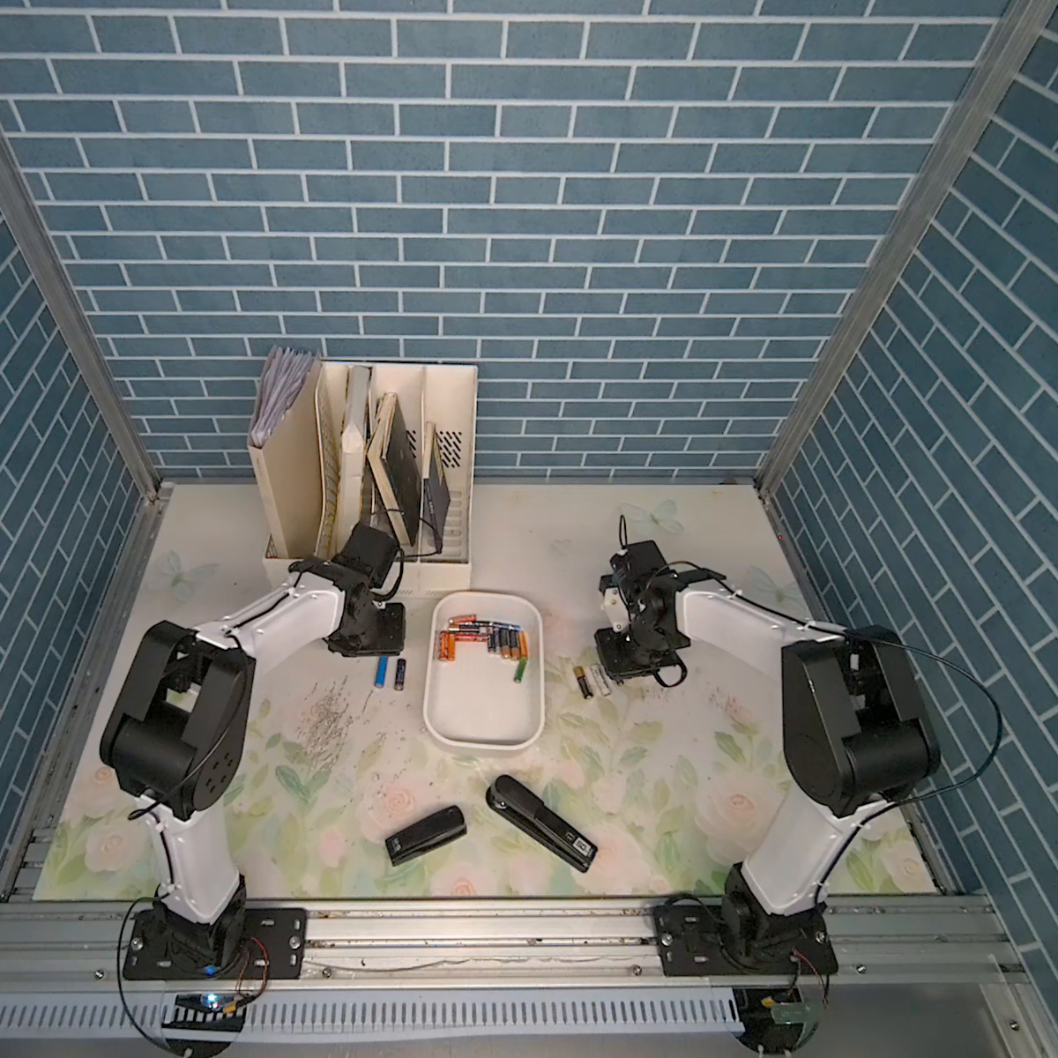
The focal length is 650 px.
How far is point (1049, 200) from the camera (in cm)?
70.4
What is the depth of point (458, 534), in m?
1.158
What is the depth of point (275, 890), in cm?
79.4
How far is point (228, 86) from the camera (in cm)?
77.3
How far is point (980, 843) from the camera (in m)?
0.794
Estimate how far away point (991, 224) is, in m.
0.777
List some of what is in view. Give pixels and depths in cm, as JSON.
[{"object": "purple paper stack folder", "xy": [286, 374], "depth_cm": 95.8}, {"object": "dark small notebook", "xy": [438, 493], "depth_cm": 116.9}, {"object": "white plastic storage tray", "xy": [488, 709], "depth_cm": 94.6}, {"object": "beige file organizer rack", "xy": [388, 450], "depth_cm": 97.4}, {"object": "white ribbed cable duct", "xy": [135, 1013], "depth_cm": 71.5}, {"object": "large black stapler", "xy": [545, 824], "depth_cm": 80.8}]
